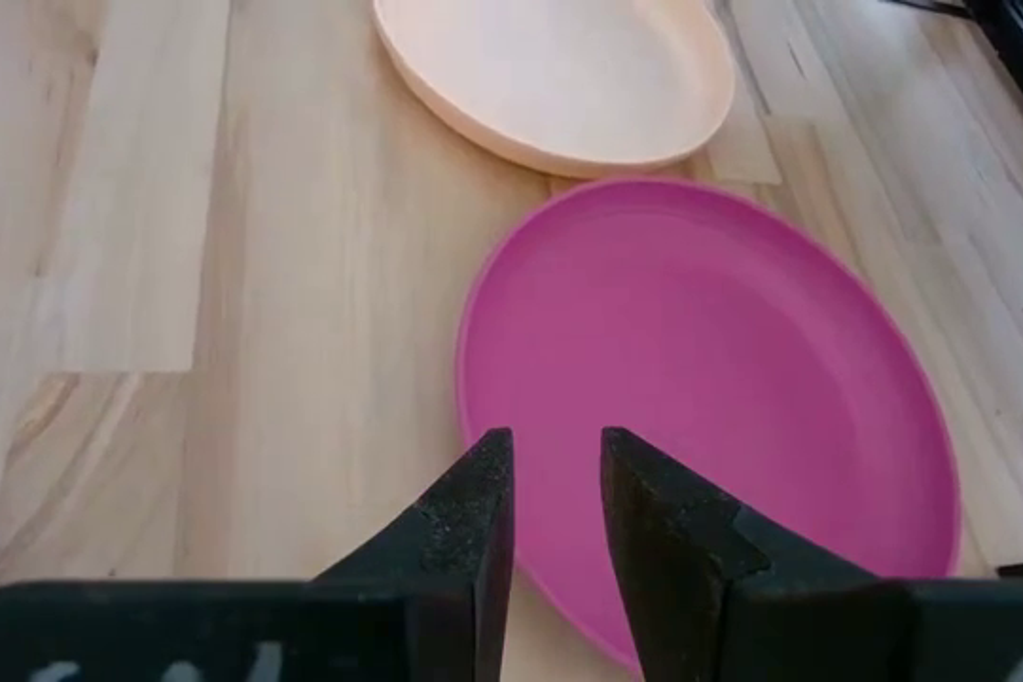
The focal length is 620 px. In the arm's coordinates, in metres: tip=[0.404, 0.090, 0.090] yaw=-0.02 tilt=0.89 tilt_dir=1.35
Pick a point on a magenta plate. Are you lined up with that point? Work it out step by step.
Magenta plate: pixel (667, 321)
Where the gripper would land, going straight down: (461, 553)
Error right in the image ≈ 0.081 m
Error up in the image ≈ 0.096 m
Image right, in the arm's axes = (cos(yaw), sin(yaw)) = (cos(-0.02), sin(-0.02)) = (1.000, -0.020)
Image up, in the arm's axes = (-sin(yaw), cos(yaw)) = (0.020, 1.000)
Move = error right * image right + error up * image up = 0.081 * (1.000, -0.020) + 0.096 * (0.020, 1.000) = (0.083, 0.094) m
Target = tip + move = (0.404, 0.090) + (0.083, 0.094) = (0.487, 0.184) m
Distance to move = sqrt(0.083^2 + 0.094^2) = 0.125 m
Lined up (within 0.02 m)? 0.125 >= 0.02, so no
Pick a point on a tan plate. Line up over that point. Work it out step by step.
Tan plate: pixel (582, 84)
Where the gripper would land, going straight down: (461, 553)
Error right in the image ≈ 0.051 m
Error up in the image ≈ 0.232 m
Image right, in the arm's axes = (cos(yaw), sin(yaw)) = (cos(-0.02), sin(-0.02)) = (1.000, -0.020)
Image up, in the arm's axes = (-sin(yaw), cos(yaw)) = (0.020, 1.000)
Move = error right * image right + error up * image up = 0.051 * (1.000, -0.020) + 0.232 * (0.020, 1.000) = (0.056, 0.231) m
Target = tip + move = (0.404, 0.090) + (0.056, 0.231) = (0.460, 0.321) m
Distance to move = sqrt(0.056^2 + 0.231^2) = 0.238 m
Lined up already (within 0.02 m)? 0.238 >= 0.02, so no
